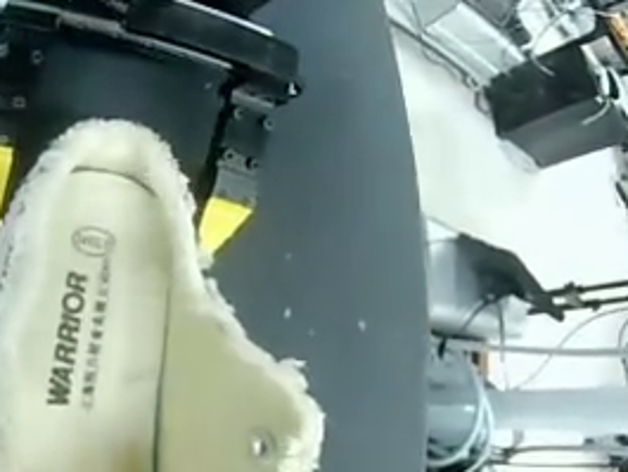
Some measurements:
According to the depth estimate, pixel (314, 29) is 36.0 cm from the camera.
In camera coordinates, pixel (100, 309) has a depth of 17.8 cm.
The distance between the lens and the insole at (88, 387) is 16.6 cm.
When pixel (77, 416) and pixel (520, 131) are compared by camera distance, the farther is pixel (520, 131).
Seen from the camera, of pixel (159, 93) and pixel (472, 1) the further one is pixel (472, 1).
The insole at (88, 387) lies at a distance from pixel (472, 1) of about 195.5 cm.
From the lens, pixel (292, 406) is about 13.4 cm away.
